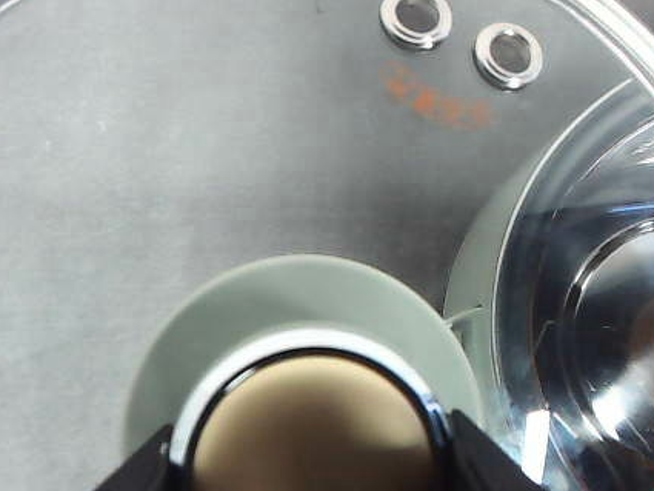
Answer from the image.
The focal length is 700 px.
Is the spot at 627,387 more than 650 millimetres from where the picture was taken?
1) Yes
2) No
2
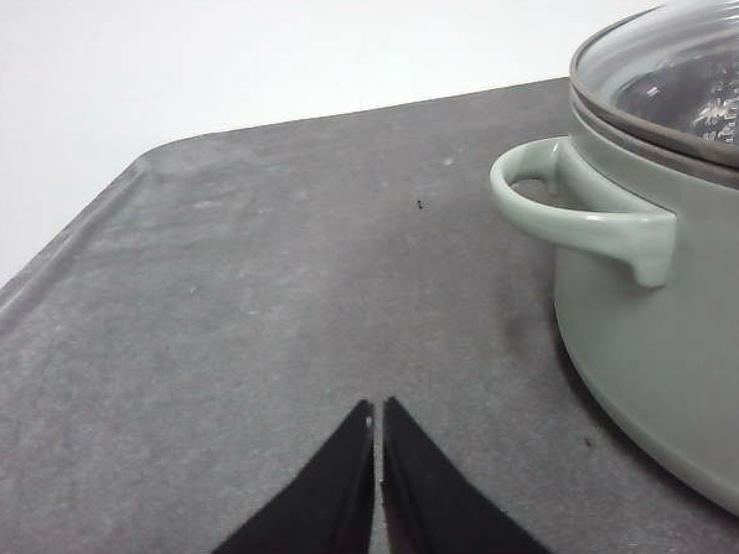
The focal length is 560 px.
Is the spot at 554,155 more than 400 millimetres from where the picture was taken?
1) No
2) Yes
1
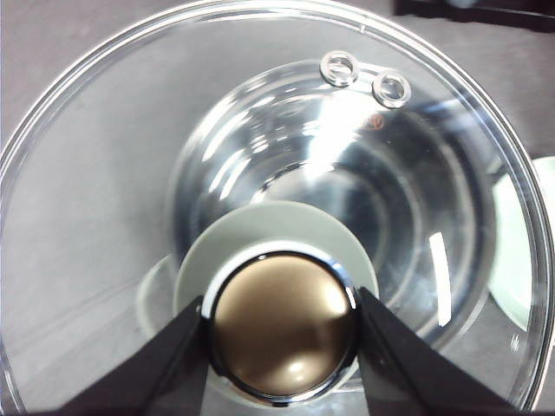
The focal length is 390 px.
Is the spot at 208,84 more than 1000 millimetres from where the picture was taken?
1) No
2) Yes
1
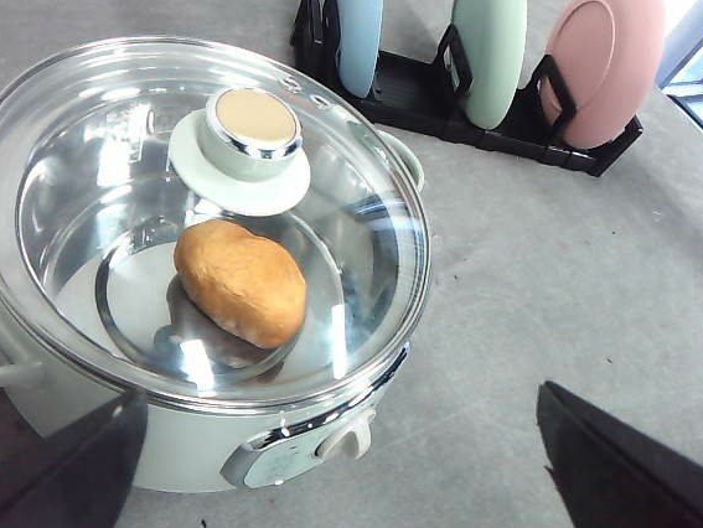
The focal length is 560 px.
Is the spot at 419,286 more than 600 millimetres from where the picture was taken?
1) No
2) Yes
1
